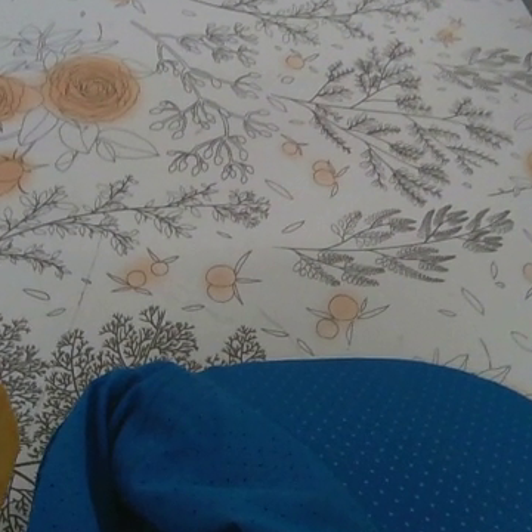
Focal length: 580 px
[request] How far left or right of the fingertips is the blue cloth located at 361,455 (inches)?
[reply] Should be 0.6 in right.
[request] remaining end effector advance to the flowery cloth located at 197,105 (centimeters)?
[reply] 18.3 cm more.
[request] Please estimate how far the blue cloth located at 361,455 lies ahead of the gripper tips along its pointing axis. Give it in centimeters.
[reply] Approx. 4.6 cm.
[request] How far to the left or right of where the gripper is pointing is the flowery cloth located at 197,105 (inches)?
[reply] Probably 1.9 in left.
